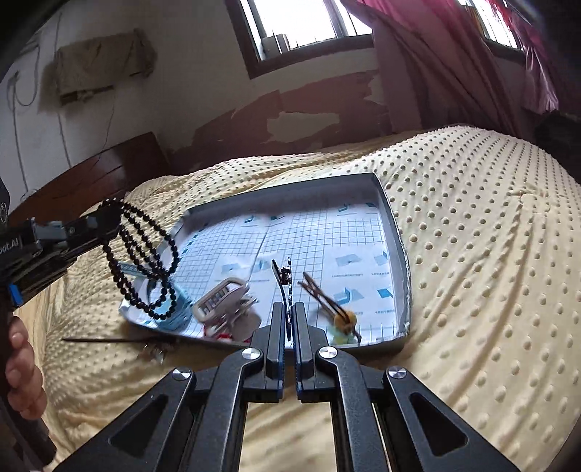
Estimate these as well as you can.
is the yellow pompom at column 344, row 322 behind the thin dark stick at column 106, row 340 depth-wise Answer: No.
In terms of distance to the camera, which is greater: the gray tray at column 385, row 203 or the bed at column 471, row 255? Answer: The gray tray.
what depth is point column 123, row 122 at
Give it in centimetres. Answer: 102.4 cm.
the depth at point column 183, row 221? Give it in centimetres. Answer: 39.9 cm.
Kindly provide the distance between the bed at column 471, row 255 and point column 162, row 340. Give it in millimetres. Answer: 347 mm.
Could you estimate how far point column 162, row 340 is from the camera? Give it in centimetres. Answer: 21.6 cm.
